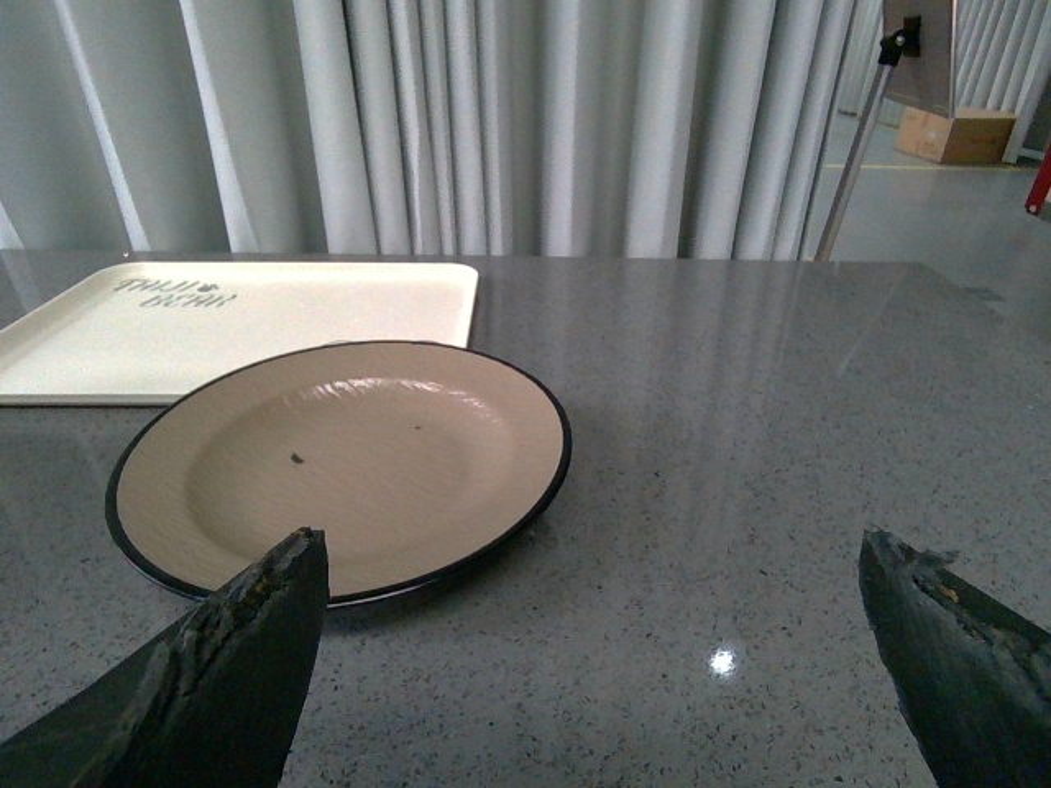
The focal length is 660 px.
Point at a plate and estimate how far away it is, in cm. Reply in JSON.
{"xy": [414, 450], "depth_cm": 37.1}
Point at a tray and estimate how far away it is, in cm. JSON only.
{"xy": [143, 332], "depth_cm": 55.2}
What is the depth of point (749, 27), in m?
0.625
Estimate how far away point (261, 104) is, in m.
0.671
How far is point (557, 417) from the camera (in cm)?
35.0
